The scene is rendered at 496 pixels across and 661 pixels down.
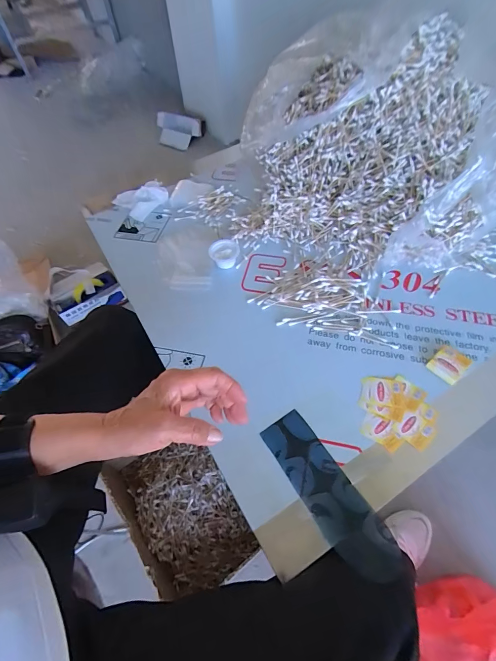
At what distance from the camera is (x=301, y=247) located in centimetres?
59.5

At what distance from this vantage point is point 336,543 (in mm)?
351

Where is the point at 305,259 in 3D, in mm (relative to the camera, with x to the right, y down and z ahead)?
(104, -126, 581)

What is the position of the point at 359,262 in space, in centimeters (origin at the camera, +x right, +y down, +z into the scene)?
(19.3, -11.8, 56.4)

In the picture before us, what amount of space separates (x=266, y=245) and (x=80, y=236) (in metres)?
1.03

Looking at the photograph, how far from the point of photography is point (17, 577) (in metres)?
0.25

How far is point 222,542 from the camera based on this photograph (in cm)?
69.5

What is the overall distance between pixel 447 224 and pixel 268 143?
35.3 centimetres

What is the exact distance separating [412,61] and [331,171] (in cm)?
18.2

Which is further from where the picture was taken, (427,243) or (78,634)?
(427,243)

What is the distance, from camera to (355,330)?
1.626 ft

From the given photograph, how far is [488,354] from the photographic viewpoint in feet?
1.52

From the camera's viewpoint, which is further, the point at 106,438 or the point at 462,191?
the point at 462,191

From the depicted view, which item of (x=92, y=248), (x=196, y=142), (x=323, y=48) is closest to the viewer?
(x=323, y=48)

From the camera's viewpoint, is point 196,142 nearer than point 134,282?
No

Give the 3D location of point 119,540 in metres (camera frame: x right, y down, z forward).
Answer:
(-0.294, 0.481, 0.744)

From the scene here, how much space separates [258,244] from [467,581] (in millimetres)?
756

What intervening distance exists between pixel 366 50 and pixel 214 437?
0.60 meters

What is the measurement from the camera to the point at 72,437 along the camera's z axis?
284mm

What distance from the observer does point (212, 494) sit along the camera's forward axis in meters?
0.73

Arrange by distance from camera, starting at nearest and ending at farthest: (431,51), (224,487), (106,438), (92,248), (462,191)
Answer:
(106,438) → (462,191) → (431,51) → (224,487) → (92,248)

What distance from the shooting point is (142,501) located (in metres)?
0.73

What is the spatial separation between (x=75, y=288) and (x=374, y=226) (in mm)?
919
